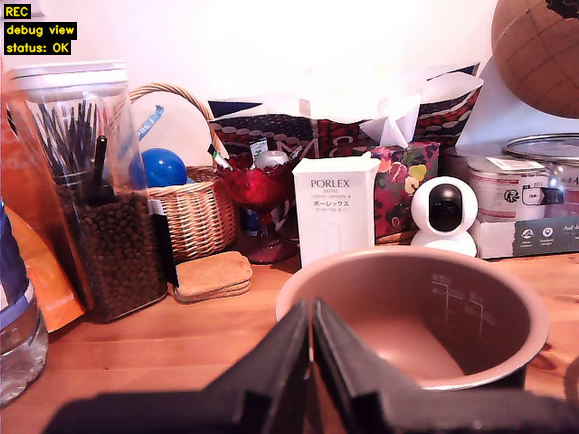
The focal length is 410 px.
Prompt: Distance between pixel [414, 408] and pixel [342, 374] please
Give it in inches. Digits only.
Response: 1.3

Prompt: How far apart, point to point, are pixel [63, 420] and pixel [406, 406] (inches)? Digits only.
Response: 1.8

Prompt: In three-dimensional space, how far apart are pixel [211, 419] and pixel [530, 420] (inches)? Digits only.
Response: 1.6

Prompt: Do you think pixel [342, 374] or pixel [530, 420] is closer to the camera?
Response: pixel [530, 420]

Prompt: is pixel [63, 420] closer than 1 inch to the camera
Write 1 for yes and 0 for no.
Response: 0

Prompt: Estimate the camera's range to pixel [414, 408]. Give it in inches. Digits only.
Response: 2.1

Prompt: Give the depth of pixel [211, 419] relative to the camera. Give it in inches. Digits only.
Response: 2.1

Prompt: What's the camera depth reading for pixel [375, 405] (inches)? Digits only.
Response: 2.2

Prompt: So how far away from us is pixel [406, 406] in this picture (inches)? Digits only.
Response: 2.1

